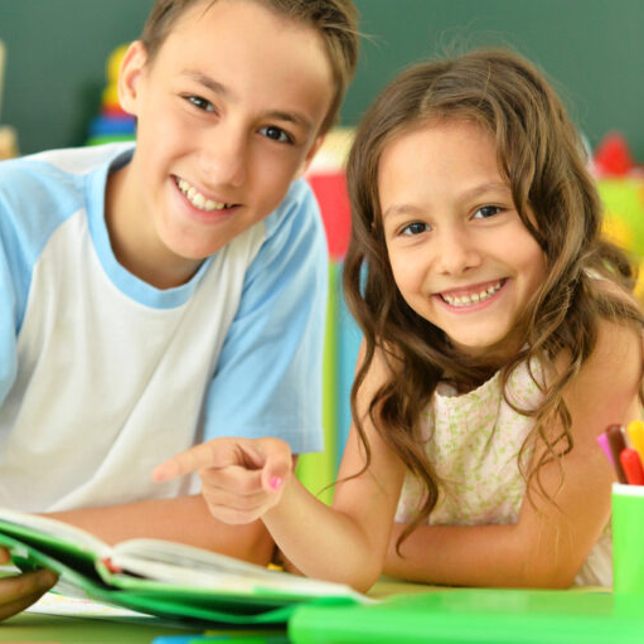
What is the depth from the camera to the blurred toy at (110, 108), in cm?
365.3
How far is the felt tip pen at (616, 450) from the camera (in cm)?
119.5
